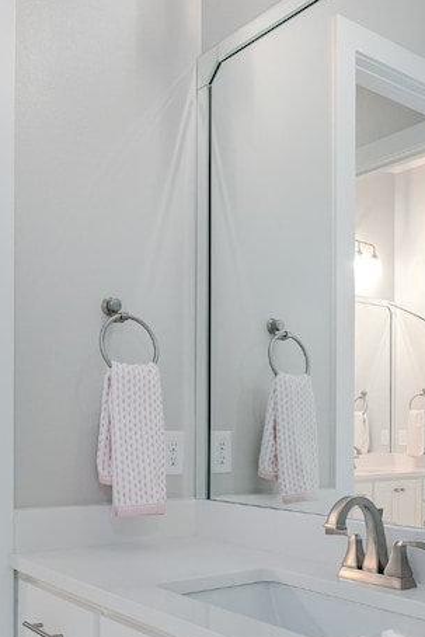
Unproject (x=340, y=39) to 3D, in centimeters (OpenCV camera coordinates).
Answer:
(27, -58, 167)

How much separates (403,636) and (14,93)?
1.33 meters

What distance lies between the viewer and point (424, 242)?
4.69 feet

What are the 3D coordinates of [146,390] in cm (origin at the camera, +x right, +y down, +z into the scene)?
(-16, 17, 178)

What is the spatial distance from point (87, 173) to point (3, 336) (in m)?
0.45

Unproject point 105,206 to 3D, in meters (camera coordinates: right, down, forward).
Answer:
(-0.26, -0.26, 1.82)

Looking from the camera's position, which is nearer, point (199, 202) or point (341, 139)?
point (341, 139)

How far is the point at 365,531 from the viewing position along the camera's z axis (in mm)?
1405

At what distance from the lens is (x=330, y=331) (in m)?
1.63

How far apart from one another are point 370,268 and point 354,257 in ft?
0.18

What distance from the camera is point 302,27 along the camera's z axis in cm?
177

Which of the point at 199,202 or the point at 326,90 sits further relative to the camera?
the point at 199,202

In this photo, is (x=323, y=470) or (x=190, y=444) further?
(x=190, y=444)

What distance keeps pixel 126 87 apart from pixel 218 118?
0.83ft

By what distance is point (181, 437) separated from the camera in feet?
6.27

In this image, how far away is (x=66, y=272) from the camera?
5.68 feet

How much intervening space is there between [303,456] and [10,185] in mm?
869

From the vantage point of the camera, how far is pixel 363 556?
1360mm

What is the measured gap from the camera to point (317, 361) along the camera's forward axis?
1657 mm

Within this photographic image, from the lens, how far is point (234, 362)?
1.89 meters

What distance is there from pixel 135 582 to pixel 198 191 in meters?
1.08
